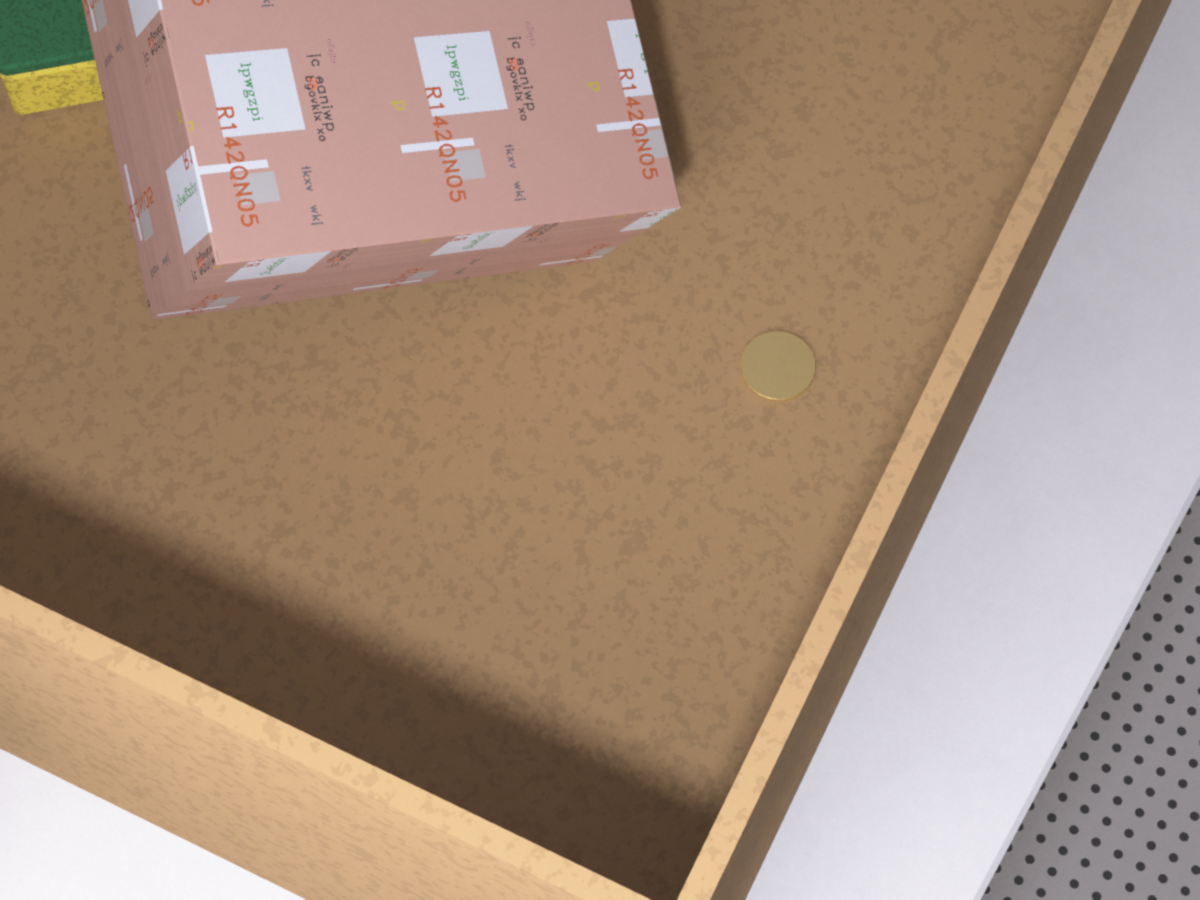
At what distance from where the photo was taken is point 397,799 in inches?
25.47

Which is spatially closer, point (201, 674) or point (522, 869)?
point (522, 869)

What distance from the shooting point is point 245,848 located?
2.566ft

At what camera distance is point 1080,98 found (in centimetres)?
72.5

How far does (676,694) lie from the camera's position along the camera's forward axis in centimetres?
83.3

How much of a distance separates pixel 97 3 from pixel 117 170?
9.5 cm

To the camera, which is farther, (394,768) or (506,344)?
(506,344)

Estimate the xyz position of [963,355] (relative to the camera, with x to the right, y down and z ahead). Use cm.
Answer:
(9.4, -2.4, 69.5)

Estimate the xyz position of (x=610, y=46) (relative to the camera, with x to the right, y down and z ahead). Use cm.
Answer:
(0.3, -12.6, 83.6)

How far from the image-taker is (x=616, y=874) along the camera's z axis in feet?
2.659

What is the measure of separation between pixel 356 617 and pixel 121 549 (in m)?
0.078

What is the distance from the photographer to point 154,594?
84.4 centimetres

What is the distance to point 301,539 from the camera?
2.793 feet

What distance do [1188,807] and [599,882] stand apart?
1.107 meters

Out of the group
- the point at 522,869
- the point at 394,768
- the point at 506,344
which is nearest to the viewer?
the point at 522,869

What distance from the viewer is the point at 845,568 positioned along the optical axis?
26.44 inches

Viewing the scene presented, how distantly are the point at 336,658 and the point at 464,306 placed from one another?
12.7 cm
